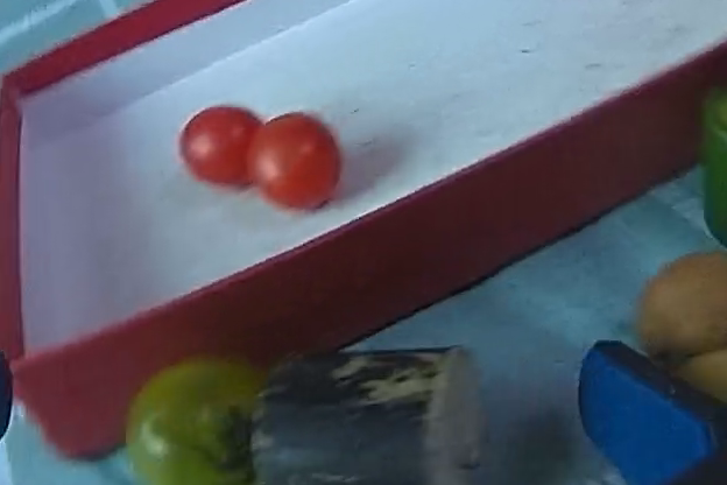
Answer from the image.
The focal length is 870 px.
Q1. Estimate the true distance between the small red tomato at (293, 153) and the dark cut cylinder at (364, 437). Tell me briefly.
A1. Best guess: 10.8 cm.

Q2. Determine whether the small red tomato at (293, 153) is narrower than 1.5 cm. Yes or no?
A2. No.

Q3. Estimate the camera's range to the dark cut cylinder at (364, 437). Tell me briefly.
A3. That's 13.7 cm.

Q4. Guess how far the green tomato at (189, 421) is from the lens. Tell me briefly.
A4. About 15.4 cm.

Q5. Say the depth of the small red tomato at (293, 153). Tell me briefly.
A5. Its depth is about 23.4 cm.

